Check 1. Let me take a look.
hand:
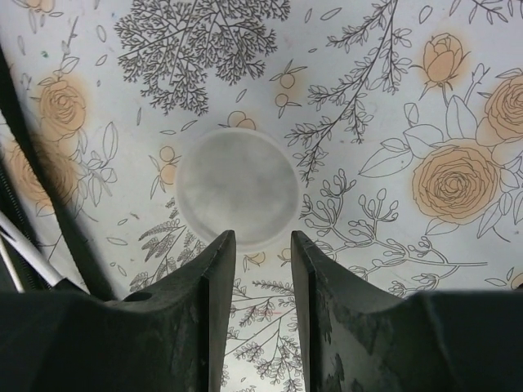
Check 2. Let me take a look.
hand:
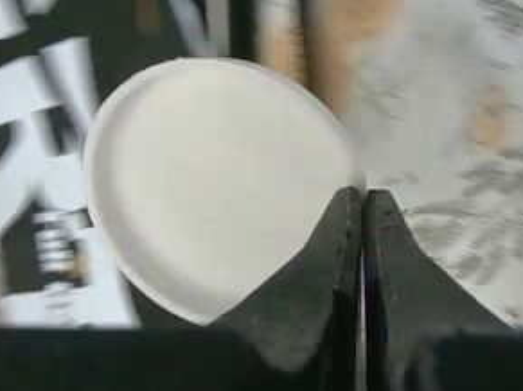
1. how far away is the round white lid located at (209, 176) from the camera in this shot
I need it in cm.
~15.8cm
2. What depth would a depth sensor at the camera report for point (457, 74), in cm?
~23.3cm
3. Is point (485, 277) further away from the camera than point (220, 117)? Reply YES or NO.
YES
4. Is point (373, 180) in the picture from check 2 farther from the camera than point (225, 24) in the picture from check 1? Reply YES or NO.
YES
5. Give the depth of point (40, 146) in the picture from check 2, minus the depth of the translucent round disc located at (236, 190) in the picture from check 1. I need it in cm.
20.0cm
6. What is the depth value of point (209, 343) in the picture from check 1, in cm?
~8.8cm
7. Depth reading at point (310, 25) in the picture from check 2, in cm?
~26.9cm
